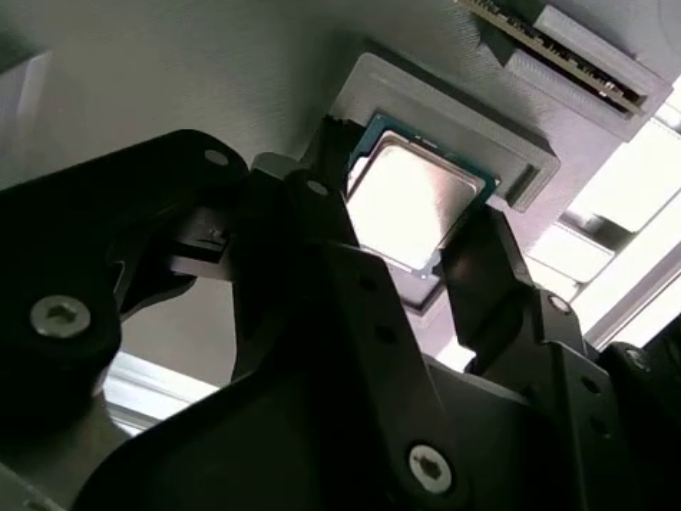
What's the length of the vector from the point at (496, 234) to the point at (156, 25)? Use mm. 98 mm
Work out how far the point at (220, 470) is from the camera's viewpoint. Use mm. 63 mm
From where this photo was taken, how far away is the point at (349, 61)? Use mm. 139 mm
